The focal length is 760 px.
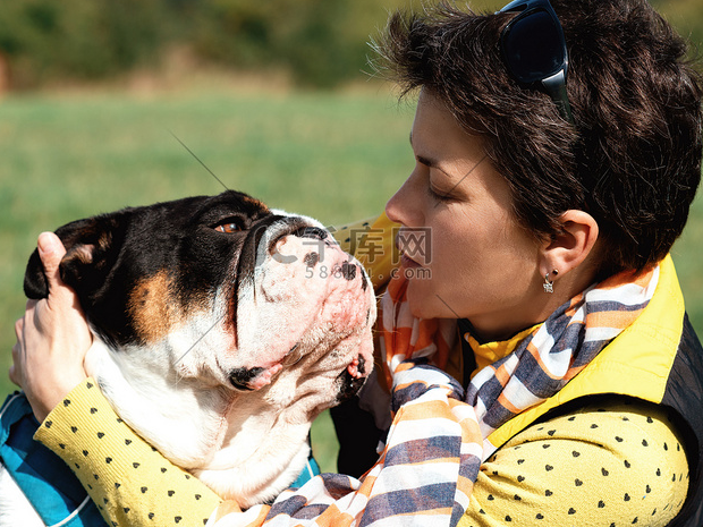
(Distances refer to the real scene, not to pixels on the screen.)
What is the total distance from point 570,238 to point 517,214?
0.51 feet

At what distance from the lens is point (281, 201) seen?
8.89m

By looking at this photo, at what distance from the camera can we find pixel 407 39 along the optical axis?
92.6 inches

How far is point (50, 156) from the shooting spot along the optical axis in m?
12.1

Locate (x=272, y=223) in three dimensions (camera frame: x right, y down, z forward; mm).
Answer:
(-223, -112, 2144)

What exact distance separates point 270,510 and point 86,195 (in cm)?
769

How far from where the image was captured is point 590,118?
1972mm

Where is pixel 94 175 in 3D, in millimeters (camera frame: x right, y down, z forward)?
(-3647, -1256, 10700)

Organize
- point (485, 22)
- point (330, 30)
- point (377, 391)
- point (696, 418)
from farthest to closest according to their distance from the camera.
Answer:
1. point (330, 30)
2. point (377, 391)
3. point (485, 22)
4. point (696, 418)

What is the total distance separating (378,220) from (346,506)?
3.96 feet

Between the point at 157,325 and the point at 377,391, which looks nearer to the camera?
the point at 157,325

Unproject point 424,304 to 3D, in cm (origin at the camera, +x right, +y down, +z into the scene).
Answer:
(22, 12, 232)

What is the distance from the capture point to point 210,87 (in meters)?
30.0

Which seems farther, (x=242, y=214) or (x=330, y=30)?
(x=330, y=30)

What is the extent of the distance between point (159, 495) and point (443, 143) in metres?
1.22

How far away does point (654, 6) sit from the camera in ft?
7.74

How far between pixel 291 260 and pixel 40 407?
0.82 meters

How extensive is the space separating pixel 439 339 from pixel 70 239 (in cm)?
120

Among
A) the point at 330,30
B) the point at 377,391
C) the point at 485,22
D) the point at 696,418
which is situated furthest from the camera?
the point at 330,30

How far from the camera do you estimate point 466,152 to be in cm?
213

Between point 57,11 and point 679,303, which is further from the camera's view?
point 57,11

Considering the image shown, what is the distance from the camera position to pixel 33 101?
2545cm

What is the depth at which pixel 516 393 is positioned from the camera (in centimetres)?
201
